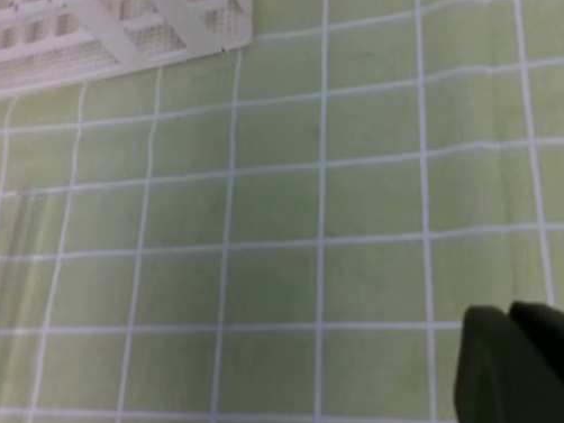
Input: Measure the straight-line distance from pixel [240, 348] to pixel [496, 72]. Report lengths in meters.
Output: 0.173 meters.
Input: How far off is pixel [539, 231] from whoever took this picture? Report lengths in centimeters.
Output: 29.2 centimeters.
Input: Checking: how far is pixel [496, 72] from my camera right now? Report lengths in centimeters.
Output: 32.3 centimeters.
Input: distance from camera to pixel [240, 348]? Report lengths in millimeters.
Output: 313 millimeters.
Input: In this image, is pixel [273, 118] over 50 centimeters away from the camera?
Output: No.
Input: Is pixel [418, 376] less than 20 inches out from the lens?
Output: Yes.
